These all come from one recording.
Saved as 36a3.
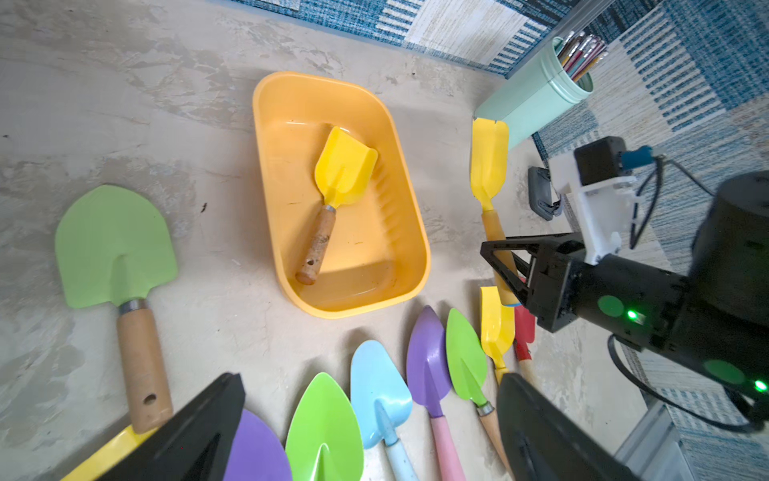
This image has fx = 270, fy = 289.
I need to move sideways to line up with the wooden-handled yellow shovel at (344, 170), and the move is 0.034 m to the left.
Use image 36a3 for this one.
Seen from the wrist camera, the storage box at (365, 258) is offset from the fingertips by 0.007 m to the left.
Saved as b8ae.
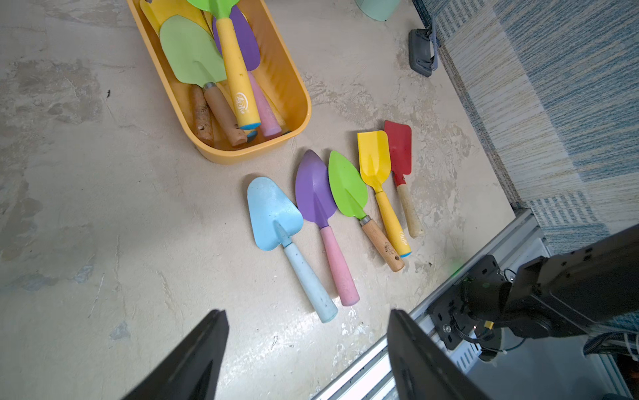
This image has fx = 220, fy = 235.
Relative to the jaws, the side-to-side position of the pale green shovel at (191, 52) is 0.150 m to the left.
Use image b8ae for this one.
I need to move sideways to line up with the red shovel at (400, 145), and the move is 0.170 m to the right.
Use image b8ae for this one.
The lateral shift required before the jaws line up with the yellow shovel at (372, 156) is 0.109 m to the right.
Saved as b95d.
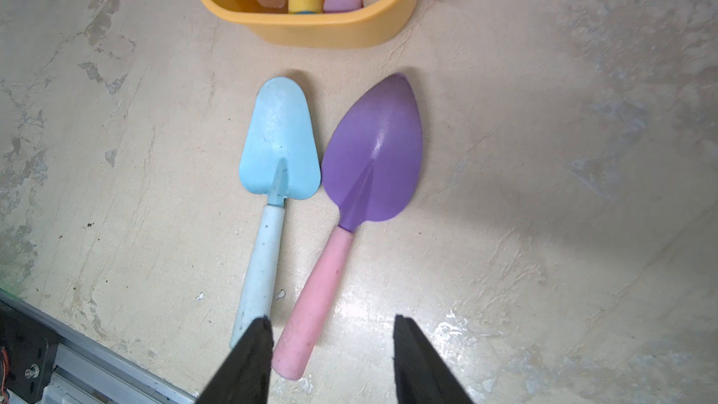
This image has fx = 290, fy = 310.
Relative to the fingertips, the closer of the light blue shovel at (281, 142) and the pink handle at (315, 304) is the pink handle.
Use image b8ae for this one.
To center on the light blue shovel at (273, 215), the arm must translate left.
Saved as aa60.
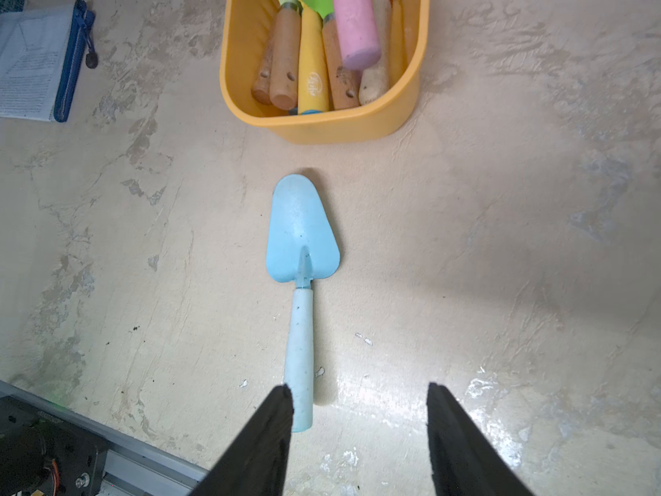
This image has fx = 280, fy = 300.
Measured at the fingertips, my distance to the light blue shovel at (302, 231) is 0.185 m.
